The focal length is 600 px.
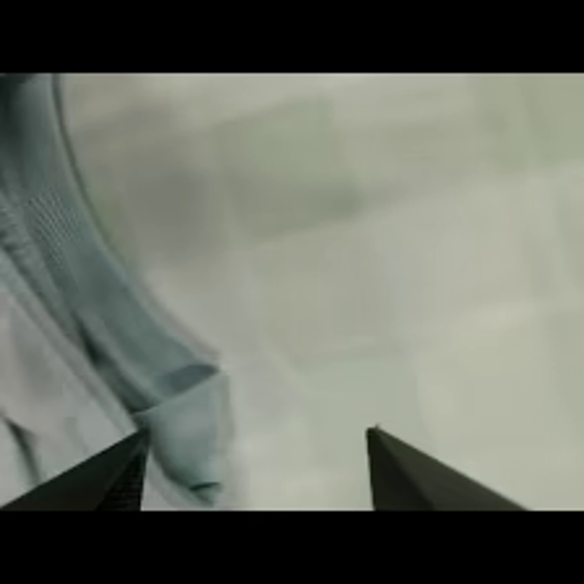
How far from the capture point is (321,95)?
0.195m

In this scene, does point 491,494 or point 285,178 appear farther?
point 285,178

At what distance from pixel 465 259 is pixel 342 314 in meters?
0.044

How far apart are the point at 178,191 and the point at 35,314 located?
0.087 m

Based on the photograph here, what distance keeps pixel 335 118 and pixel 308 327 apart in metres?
0.070

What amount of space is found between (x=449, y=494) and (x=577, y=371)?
7.7 cm

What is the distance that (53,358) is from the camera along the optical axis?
254 mm

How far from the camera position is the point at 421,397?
204 millimetres

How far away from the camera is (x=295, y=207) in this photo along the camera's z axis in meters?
0.205

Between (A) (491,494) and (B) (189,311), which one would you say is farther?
(B) (189,311)

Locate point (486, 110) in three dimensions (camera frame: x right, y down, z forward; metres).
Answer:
(0.070, -0.065, 0.181)

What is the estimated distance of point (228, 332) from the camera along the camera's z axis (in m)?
0.215

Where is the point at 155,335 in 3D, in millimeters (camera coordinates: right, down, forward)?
(-39, 4, 236)

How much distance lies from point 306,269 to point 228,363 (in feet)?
0.160

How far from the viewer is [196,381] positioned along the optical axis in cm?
23.4

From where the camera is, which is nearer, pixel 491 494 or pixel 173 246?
pixel 491 494

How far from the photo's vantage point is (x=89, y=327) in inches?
9.64

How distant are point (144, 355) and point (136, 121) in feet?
0.292

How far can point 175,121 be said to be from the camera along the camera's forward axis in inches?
8.30

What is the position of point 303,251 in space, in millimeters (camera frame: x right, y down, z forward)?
(17, -25, 207)

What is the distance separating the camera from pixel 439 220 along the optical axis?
0.193m
